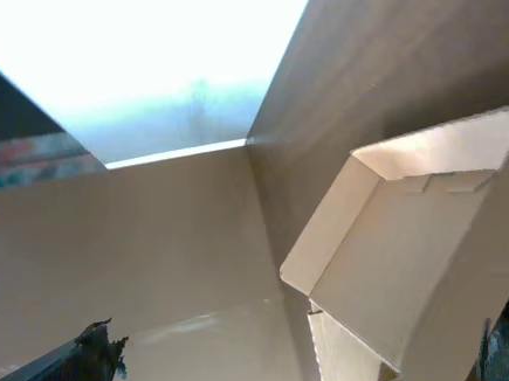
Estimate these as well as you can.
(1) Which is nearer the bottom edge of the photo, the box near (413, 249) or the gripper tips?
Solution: the gripper tips
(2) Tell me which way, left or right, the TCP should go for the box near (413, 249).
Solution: right
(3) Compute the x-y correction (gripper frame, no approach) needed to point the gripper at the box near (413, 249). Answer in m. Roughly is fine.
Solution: right: 0.07 and down: 0.06
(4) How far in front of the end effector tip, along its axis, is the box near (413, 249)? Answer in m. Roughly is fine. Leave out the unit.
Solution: 0.15
